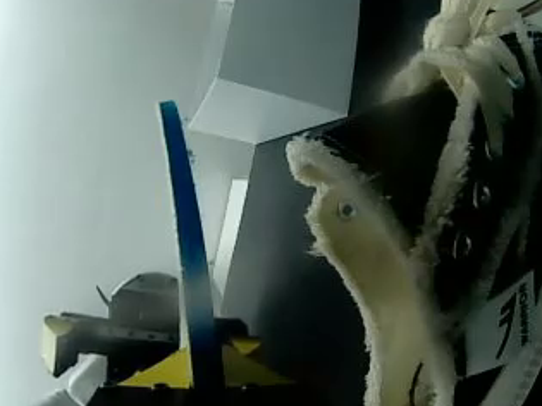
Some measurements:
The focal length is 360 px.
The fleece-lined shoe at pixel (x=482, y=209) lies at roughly 0.10 metres from the camera.
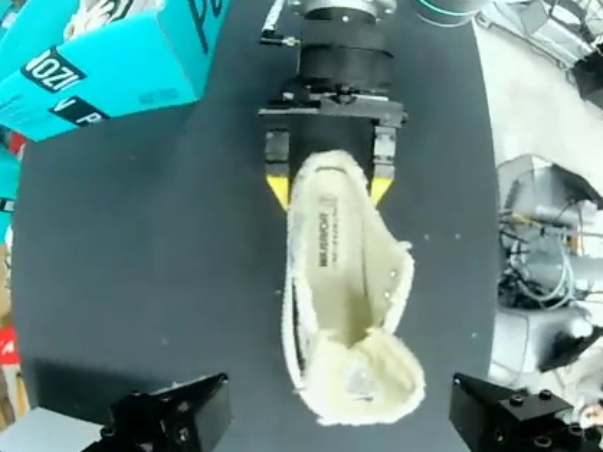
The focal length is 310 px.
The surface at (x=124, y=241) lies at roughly 0.30 metres from the camera.
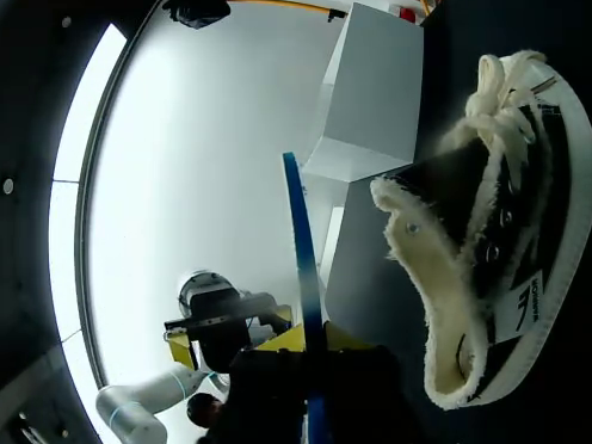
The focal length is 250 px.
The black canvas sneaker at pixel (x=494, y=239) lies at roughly 0.08 metres from the camera.
